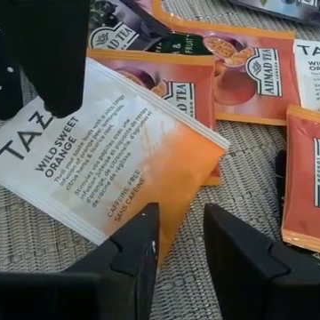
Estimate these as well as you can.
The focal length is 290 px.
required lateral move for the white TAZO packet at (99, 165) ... Left
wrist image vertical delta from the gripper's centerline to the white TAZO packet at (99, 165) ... 0.7 inches up
